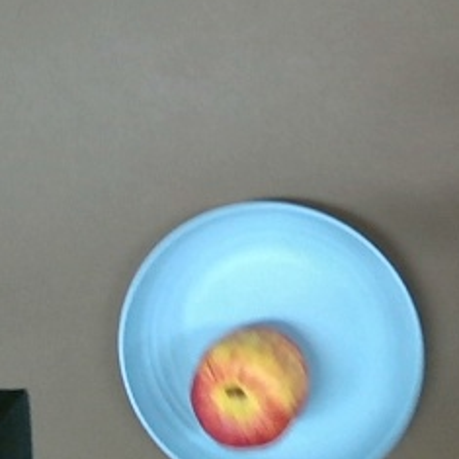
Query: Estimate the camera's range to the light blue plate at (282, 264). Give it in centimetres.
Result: 50.5 cm
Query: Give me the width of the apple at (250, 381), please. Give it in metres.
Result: 0.074 m
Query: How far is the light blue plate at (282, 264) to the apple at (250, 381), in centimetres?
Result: 8.3 cm
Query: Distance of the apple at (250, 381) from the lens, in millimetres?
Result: 454 mm
